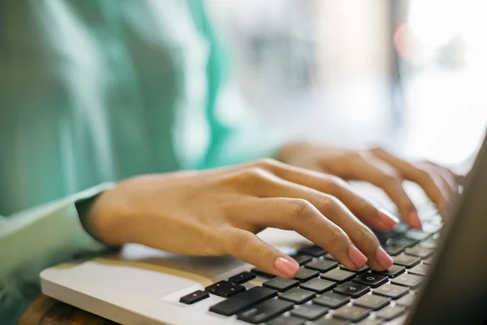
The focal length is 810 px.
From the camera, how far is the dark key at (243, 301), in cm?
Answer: 42.7
